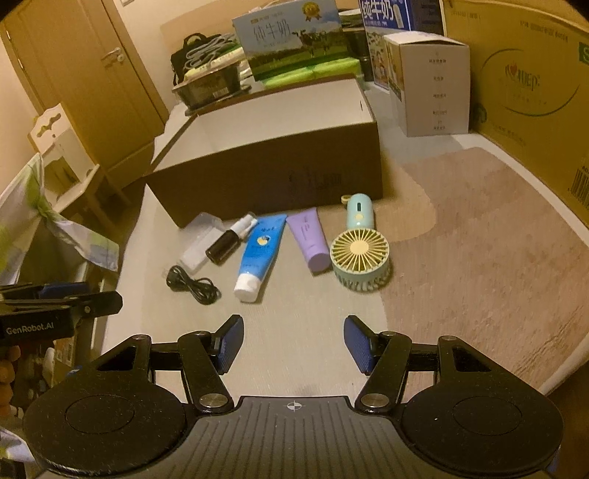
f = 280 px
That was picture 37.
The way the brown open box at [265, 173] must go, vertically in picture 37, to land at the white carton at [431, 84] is up.
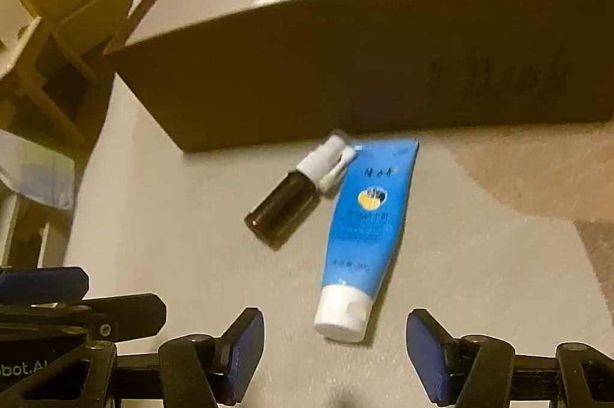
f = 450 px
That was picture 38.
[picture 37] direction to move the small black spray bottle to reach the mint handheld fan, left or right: right
